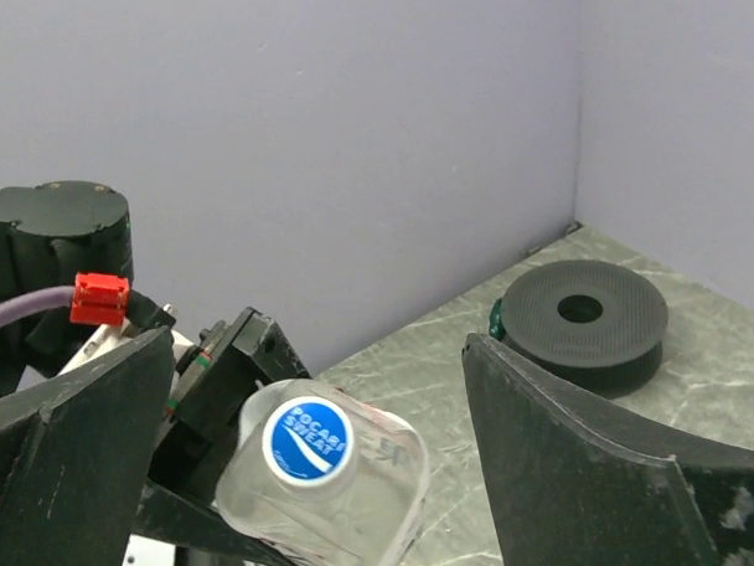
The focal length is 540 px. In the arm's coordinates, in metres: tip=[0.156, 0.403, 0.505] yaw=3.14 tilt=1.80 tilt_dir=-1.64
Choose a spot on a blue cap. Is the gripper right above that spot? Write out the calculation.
Blue cap: at (305, 440)
Where the gripper would land: (350, 430)
Offset right in the image ≈ -0.014 m
Offset up in the image ≈ -0.003 m
Image right, in the arm's axes = (cos(yaw), sin(yaw)) = (cos(3.14), sin(3.14)) = (-1.000, 0.002)
Image up, in the arm's axes = (-sin(yaw), cos(yaw)) = (-0.002, -1.000)
Move = offset right × image right + offset up × image up = -0.014 × (-1.000, 0.002) + (-0.003) × (-0.002, -1.000) = (0.014, 0.003) m
Target = tip + move = (0.156, 0.403) + (0.014, 0.003) = (0.170, 0.406) m
Distance to move = √(0.014² + 0.003²) = 0.014 m
Lined up (within 0.02 m)? 0.014 < 0.02, so yes
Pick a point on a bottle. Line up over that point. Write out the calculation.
Bottle: at (324, 479)
Where the gripper would land: (350, 430)
Offset right in the image ≈ -0.010 m
Offset up in the image ≈ -0.013 m
Image right, in the arm's axes = (cos(yaw), sin(yaw)) = (cos(3.14), sin(3.14)) = (-1.000, 0.002)
Image up, in the arm's axes = (-sin(yaw), cos(yaw)) = (-0.002, -1.000)
Move = offset right × image right + offset up × image up = -0.010 × (-1.000, 0.002) + (-0.013) × (-0.002, -1.000) = (0.010, 0.013) m
Target = tip + move = (0.156, 0.403) + (0.010, 0.013) = (0.166, 0.416) m
Distance to move = √(0.010² + 0.013²) = 0.016 m
Lined up already (within 0.02 m)? 0.016 < 0.02, so yes
